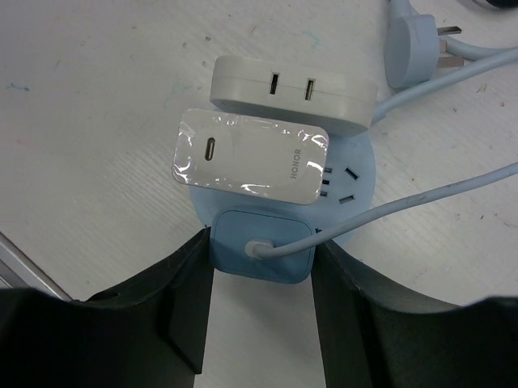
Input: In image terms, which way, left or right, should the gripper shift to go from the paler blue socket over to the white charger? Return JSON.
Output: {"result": "left"}
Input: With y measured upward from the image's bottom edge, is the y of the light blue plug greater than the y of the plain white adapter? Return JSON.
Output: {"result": "no"}
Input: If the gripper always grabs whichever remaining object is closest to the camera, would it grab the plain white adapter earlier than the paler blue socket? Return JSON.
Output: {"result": "yes"}
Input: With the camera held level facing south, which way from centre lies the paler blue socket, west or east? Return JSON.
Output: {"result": "west"}
